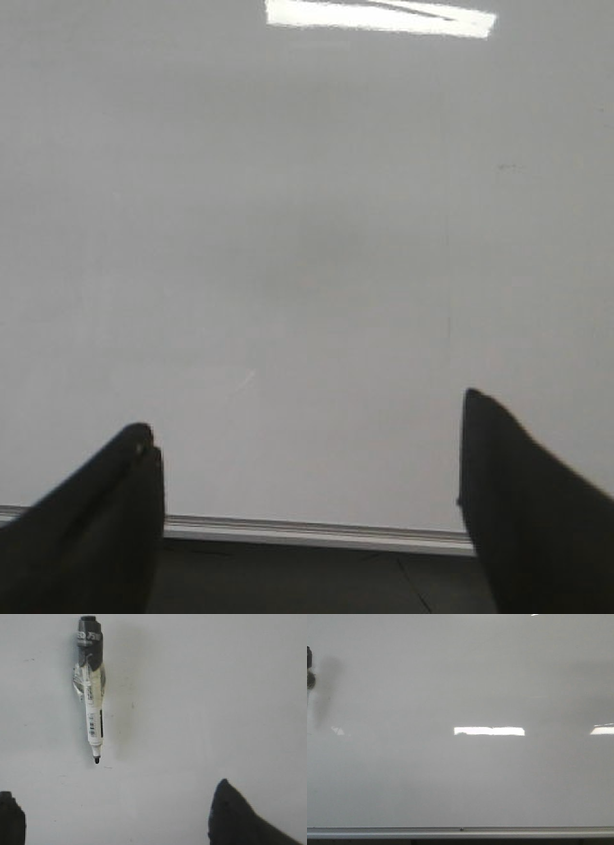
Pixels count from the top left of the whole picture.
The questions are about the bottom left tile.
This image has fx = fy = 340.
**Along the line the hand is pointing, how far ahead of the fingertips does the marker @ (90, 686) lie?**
around 18.2 cm

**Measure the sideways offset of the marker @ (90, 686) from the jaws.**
1.9 cm left

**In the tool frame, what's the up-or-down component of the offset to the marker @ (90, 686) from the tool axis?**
1.6 cm up

